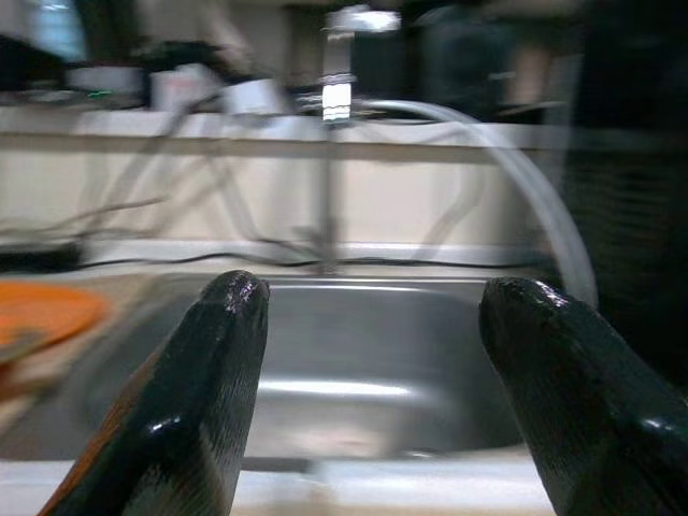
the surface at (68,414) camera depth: 13.5 inches
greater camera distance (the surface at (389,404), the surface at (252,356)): The surface at (389,404)
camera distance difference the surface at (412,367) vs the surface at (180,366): 22.7 inches
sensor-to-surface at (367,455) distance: 21.7 inches
